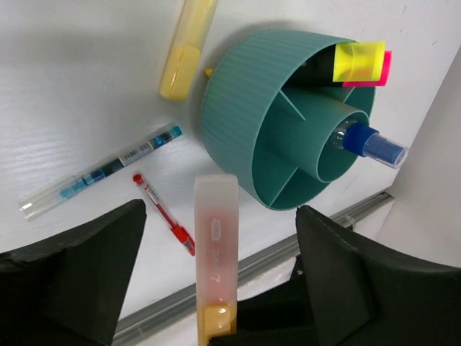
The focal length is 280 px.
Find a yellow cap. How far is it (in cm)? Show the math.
Location: (359, 60)
Opposite edges: (334, 61), (383, 61)
Apparent size = 383 - 334 = 49 px
True size ≈ 3.3 cm
Depth = focal length × true size / apparent size = 280 × 3.3 / 49 = 18.9 cm
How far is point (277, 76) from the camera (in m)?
0.187
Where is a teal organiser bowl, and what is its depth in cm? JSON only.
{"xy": [266, 131], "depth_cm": 24.8}
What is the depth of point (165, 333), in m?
0.414
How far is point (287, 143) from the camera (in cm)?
23.0
